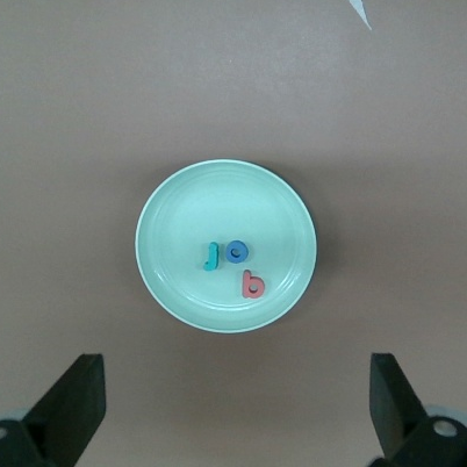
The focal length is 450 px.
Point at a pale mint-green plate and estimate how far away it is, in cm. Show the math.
Location: (223, 200)
Edge pixels: (136, 246), (316, 246)
Apparent size = 316 - 136 = 180 px
True size ≈ 19.9 cm
Depth = focal length × true size / apparent size = 450 × 19.9 / 180 = 49.8 cm
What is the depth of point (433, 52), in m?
0.473
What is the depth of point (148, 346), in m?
0.545
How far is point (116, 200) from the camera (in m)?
0.512
